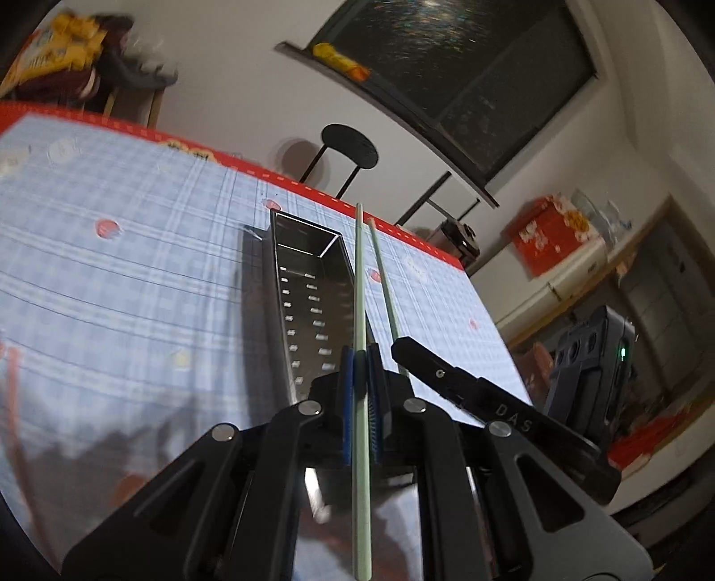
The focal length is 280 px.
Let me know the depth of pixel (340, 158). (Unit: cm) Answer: About 114.3 cm
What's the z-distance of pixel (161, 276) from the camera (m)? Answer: About 0.193 m
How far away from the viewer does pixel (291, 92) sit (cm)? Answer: About 86.0 cm
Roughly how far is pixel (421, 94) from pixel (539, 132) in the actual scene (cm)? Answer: About 94.7 cm
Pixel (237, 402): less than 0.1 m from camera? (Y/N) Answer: N
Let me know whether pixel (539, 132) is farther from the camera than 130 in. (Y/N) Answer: N
